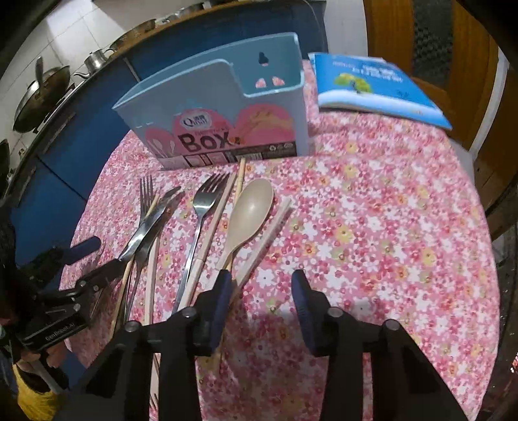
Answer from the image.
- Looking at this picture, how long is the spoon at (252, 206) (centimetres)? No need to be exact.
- Somewhere around 7 cm.
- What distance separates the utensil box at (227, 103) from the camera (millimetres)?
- It's roughly 135 mm from the lens.
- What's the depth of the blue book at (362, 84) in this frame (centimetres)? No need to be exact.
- Around 21 cm.
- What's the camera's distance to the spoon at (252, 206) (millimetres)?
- The spoon at (252, 206) sits about 154 mm away.
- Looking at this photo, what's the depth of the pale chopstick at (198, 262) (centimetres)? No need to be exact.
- 15 cm from the camera.
